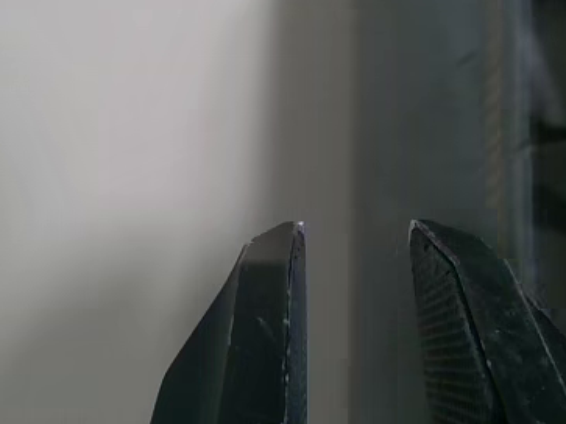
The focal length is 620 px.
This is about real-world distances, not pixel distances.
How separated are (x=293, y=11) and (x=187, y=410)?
12.9 centimetres

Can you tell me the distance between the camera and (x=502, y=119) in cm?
9.7

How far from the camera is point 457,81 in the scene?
108mm

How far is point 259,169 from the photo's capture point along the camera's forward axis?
0.524ft

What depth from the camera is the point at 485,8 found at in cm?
10.4

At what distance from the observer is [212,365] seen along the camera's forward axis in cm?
6.7

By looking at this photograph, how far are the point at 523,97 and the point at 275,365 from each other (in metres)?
0.062

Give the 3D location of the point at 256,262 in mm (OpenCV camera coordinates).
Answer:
(-3, 7, 83)

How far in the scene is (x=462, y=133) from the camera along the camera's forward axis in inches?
4.13

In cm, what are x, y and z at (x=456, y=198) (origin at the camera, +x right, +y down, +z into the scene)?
(2.9, -0.2, 10.3)

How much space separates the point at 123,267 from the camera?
15.4 centimetres

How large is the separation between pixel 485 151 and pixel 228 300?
0.050m

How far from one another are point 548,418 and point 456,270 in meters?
0.024

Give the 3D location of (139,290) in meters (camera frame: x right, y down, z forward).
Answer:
(-0.035, 0.019, 0.152)

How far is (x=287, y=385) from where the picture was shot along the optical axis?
0.208 ft

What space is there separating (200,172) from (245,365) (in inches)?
3.95

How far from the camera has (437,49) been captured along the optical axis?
11.4cm
